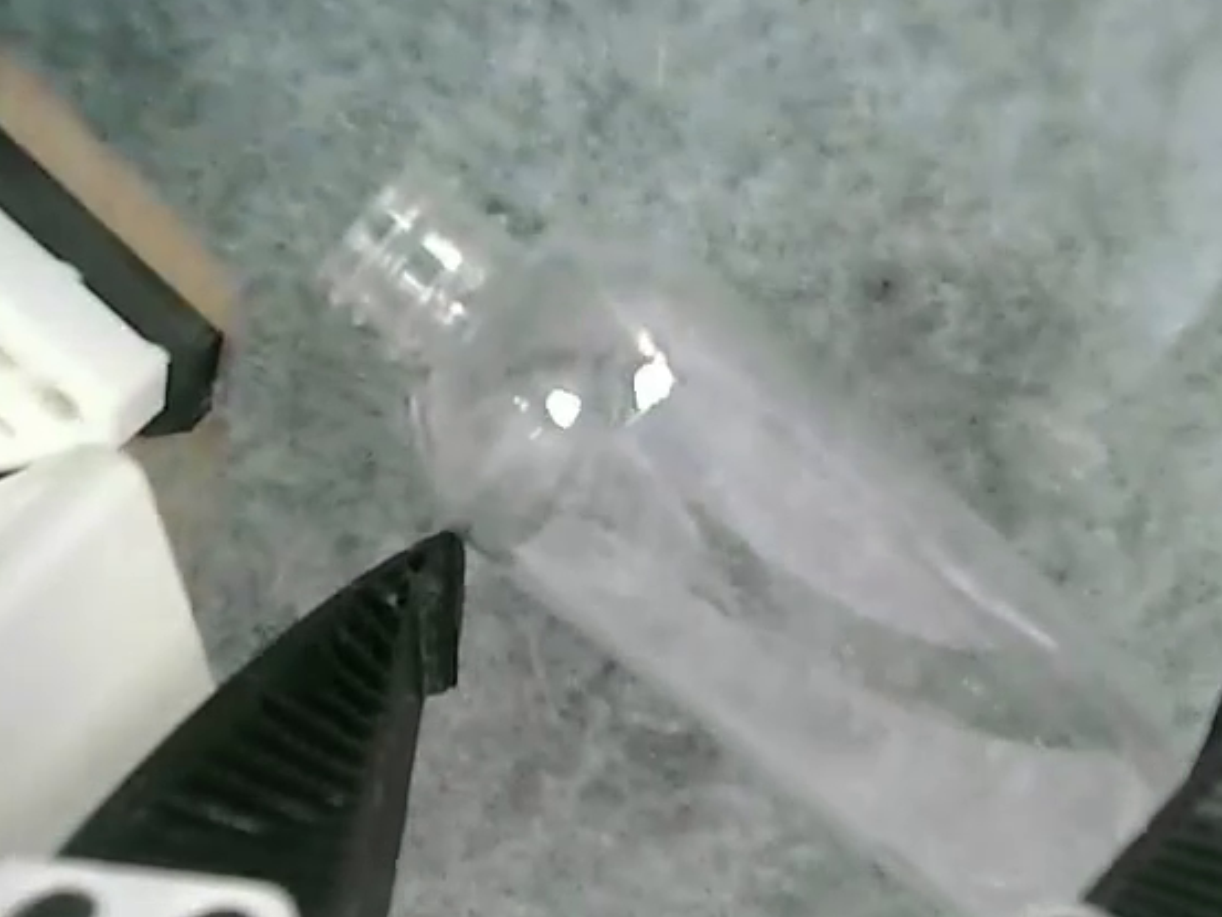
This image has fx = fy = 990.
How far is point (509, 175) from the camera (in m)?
0.130
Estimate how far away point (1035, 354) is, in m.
0.134
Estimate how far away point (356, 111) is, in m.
0.128
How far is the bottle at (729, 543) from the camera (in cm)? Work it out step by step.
Physical size ≈ 5.0 cm
Edge pixels: (628, 666), (841, 409)
Size in pixels = sqrt((841 - 628)^2 + (666 - 409)^2) = 334 px
Depth = focal length * physical size / size in pixels = 990 * 5.0 / 334 = 14.8 cm
